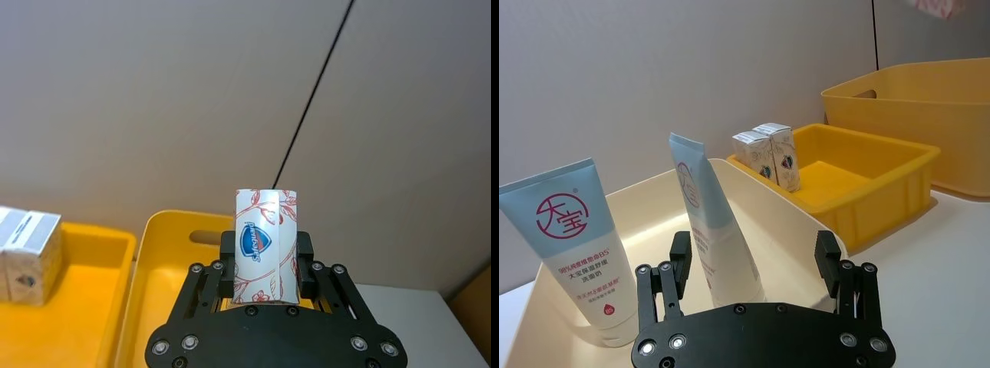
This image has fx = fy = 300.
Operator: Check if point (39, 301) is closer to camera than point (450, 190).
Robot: Yes
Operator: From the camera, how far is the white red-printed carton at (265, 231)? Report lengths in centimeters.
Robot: 15.9
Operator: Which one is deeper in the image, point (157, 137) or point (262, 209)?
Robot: point (157, 137)
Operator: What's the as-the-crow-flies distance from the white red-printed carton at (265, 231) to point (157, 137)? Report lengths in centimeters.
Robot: 23.5
